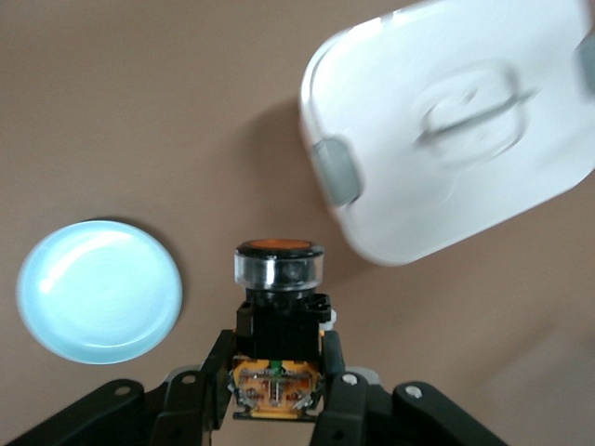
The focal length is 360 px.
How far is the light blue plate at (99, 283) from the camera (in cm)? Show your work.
True size ≈ 18.5 cm
Edges: (99, 220), (99, 363)
Apparent size = 363 - 220 = 143 px
Distance = focal length * true size / apparent size = 360 * 18.5 / 143 = 46.6 cm
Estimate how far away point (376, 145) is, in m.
0.352
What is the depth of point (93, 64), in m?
0.428
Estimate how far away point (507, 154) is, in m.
0.386
